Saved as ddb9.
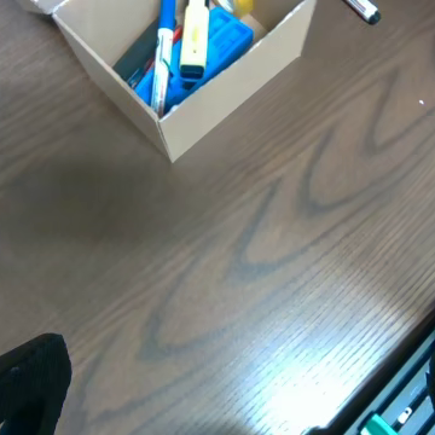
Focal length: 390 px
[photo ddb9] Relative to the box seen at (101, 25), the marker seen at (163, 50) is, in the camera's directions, 2.3 inches to the right, 0.8 inches down and 0.4 inches forward.
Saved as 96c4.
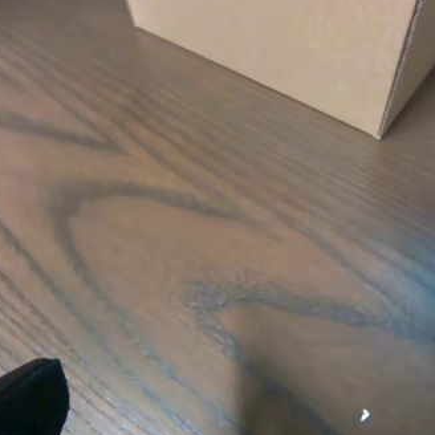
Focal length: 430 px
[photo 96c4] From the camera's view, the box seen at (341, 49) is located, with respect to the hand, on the right.
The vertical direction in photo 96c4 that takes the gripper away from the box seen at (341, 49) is down.
